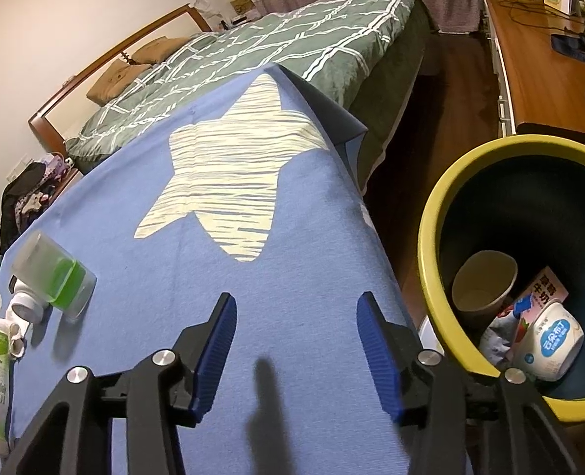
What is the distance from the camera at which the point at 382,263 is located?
0.146 meters

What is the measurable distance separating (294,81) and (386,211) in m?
0.897

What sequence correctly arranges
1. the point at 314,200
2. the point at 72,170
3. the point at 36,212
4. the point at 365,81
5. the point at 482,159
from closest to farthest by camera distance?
the point at 314,200 → the point at 482,159 → the point at 365,81 → the point at 36,212 → the point at 72,170

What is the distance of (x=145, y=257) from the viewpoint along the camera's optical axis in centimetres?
21.7

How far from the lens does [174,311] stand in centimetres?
17.1

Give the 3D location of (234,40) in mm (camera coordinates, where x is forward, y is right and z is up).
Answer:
(1600, -376, 1249)

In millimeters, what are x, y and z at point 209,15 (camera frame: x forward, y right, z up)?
(2428, -880, 2307)

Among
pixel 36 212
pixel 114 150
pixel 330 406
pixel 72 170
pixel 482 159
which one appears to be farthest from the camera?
pixel 72 170

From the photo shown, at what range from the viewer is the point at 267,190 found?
20.5 centimetres

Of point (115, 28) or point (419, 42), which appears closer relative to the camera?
point (419, 42)

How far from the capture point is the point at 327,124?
0.400 meters

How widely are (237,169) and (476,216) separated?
0.703 ft

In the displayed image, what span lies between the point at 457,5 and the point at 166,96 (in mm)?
2364

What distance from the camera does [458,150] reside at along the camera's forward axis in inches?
46.97

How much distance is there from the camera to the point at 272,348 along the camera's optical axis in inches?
5.26

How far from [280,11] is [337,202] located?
3.270 metres

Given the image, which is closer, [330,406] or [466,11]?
[330,406]

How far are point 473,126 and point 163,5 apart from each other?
279.9cm

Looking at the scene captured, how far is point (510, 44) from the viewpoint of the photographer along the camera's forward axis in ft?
1.738

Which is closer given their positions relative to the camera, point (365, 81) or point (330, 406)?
point (330, 406)

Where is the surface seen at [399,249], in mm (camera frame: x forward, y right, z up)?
(1028, 379, -44)

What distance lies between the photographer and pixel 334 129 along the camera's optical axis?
1.346 ft

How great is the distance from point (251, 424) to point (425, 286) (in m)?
0.122
